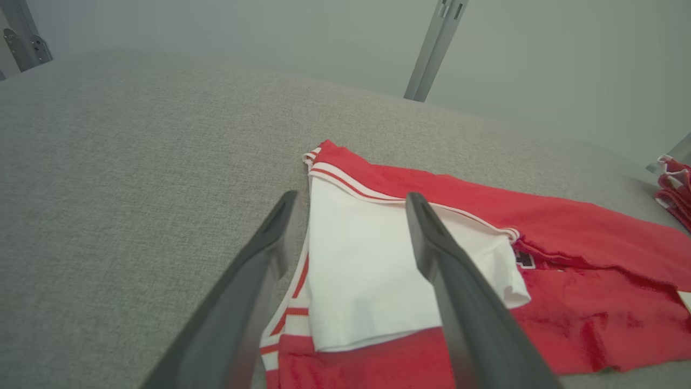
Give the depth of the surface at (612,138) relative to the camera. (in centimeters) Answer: 87.7 centimeters
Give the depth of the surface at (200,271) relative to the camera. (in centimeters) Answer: 15.9 centimeters
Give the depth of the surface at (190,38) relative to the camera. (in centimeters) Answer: 64.3 centimeters
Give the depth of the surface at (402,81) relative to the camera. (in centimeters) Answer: 73.9 centimeters
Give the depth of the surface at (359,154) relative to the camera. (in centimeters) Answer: 27.0 centimeters
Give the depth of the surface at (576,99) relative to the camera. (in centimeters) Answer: 78.1 centimeters
